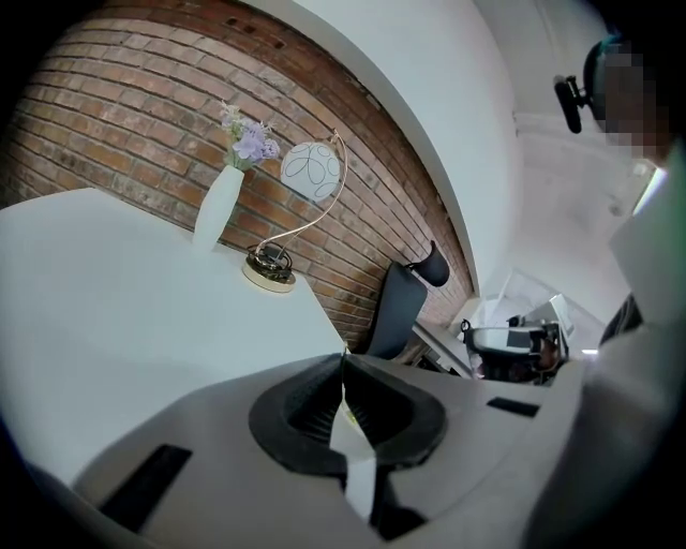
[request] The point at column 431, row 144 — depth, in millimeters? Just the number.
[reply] 462
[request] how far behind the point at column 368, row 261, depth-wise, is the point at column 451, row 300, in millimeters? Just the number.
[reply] 926
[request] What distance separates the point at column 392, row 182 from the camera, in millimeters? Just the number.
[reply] 623
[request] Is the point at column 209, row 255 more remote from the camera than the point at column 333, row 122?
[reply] No.
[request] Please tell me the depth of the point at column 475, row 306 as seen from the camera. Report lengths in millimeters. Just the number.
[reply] 2021
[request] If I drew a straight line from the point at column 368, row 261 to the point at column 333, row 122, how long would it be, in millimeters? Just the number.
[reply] 570
